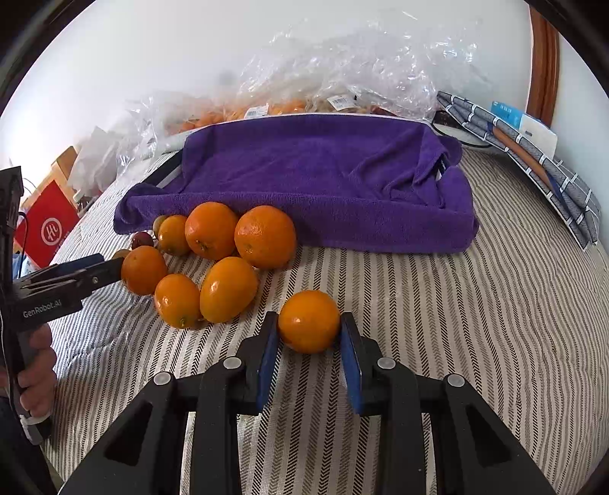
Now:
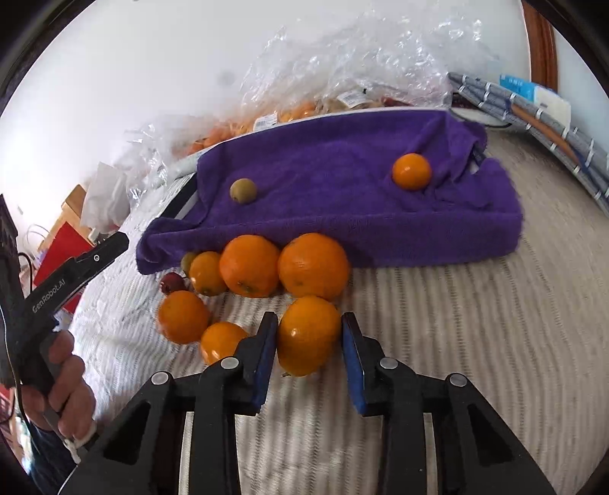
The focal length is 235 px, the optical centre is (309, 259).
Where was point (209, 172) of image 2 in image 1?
[194, 151]
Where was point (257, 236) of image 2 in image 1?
[220, 204]
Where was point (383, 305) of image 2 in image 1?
[323, 280]
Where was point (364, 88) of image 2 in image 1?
[354, 94]
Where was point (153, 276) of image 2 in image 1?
[127, 236]
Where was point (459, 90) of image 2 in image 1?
[446, 108]
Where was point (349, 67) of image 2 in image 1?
[345, 73]
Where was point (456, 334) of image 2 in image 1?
[390, 316]
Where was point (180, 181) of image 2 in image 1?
[167, 155]
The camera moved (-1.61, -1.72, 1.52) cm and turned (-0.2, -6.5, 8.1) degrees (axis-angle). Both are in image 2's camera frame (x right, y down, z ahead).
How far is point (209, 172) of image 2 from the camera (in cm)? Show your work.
Match in image 1: (194, 151)
Lens distortion: too large to triangulate
Depth ≈ 28.4 cm
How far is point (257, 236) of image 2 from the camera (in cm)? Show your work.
Match in image 1: (220, 204)
Lens distortion: too large to triangulate
Depth ≈ 14.7 cm
